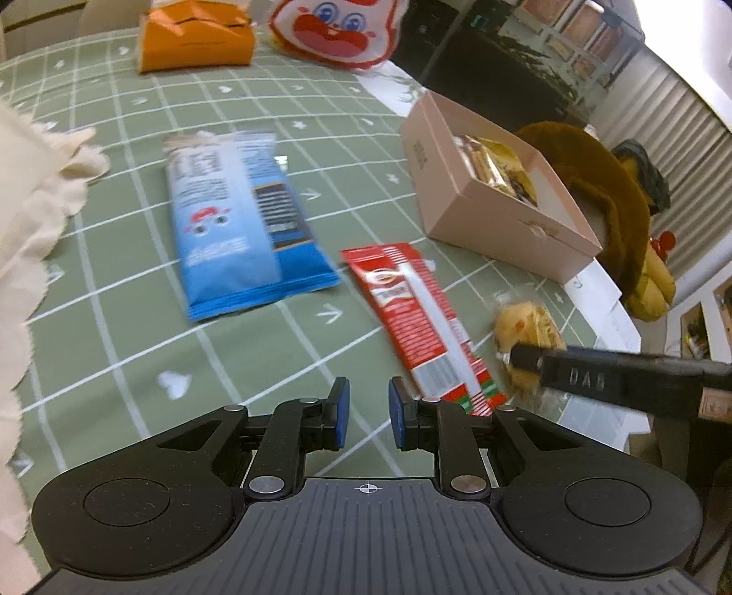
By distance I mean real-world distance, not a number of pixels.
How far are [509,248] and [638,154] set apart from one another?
77.86 inches

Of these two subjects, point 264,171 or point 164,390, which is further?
point 264,171

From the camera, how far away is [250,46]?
13.35 inches

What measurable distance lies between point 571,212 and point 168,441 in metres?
0.44

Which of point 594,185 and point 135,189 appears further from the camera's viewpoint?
point 594,185

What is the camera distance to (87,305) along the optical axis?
5.64 inches

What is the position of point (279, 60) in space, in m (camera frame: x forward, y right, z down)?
(0.404, -0.129, -0.360)

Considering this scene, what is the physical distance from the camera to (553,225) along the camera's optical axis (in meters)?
0.28

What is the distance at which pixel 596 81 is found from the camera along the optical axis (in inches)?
54.77

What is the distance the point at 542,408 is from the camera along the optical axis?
0.782ft

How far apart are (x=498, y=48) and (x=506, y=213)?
214.8 centimetres

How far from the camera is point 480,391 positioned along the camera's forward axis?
8.28 inches

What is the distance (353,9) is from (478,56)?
6.324ft

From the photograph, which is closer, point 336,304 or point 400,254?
point 336,304

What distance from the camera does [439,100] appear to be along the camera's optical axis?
34.9 cm

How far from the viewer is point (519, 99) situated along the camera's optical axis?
167.4 cm

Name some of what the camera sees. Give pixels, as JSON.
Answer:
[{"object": "cream cloth bag", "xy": [27, 219]}]

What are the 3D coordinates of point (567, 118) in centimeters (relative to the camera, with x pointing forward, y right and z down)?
(153.2, 117.2, -107.5)
